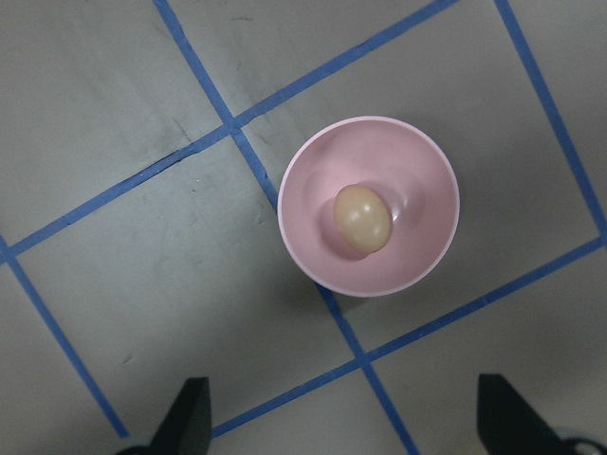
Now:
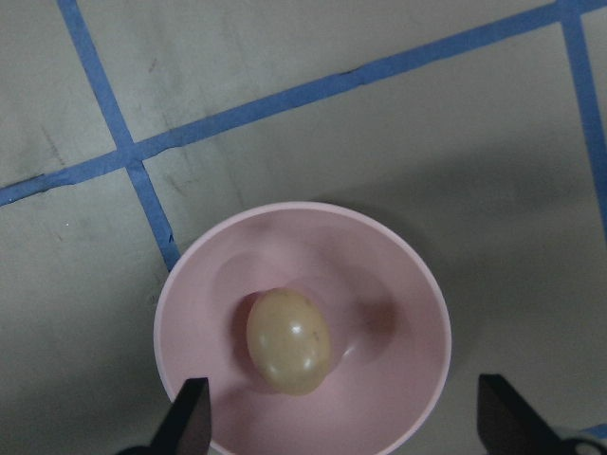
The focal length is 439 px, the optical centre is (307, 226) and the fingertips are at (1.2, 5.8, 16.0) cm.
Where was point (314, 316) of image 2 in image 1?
[376, 199]
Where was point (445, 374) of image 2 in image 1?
[457, 220]
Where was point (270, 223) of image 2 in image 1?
[332, 142]
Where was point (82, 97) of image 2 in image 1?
[197, 94]
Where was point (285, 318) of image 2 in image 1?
[360, 201]
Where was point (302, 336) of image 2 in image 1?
[371, 213]
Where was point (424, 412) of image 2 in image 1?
[446, 246]
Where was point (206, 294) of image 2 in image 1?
[300, 202]
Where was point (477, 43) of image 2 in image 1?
[438, 9]
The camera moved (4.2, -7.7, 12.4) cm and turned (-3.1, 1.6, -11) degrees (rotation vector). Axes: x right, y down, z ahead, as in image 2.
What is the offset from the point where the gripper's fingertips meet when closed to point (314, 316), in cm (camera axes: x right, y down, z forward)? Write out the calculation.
Match in image 1: (376, 199)
Lens distortion: small
With the camera's turn undone = (376, 199) rotated by (3.1, -1.6, 11) degrees = (370, 188)
Parallax in y = 188 − 316 = -128 px
Pixels from centre = 188 − 226 = -38 px
Depth = (focal length × move down − pixels from centre × move ahead) / parallax = (439 × (-7.7) − (-38) × 12.4) / (-128) = (-3380.3 − (-471.2)) / (-128) = -2909.1 / (-128) = 22.7 cm
Right of the camera = (x − centre x) × depth / focal length = (314 − 307) × 22.7 / 439 = 0.4 cm
Down from the camera = (y − centre y) × depth / focal length = (316 − 226) × 22.7 / 439 = 4.7 cm
From the fingertips = (right, down, depth) − fingertips = (0.4, 4.7, 22.7) − (1.2, 5.8, 16.0) = (-0.8, -1.1, 6.7) cm
Would the fingertips close on that exact spot? no
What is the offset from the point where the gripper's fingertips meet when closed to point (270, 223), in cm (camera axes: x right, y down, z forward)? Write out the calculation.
Match in image 1: (332, 142)
Lens distortion: small
With the camera's turn undone = (332, 142) rotated by (3.1, -1.6, 11) degrees = (338, 123)
Parallax in y = 123 − 223 = -100 px
Pixels from centre = 123 − 226 = -103 px
Depth = (focal length × move down − pixels from centre × move ahead) / parallax = (439 × (-7.7) − (-103) × 12.4) / (-100) = (-3380.3 − (-1277.2)) / (-100) = -2103.1 / (-100) = 21.0 cm
Right of the camera = (x − centre x) × depth / focal length = (270 − 307) × 21.0 / 439 = -1.8 cm
Down from the camera = (y − centre y) × depth / focal length = (223 − 226) × 21.0 / 439 = -0.1 cm
From the fingertips = (right, down, depth) − fingertips = (-1.8, -0.1, 21.0) − (1.2, 5.8, 16.0) = (-3.0, -5.9, 5.0) cm
Would the fingertips close on that exact spot? no
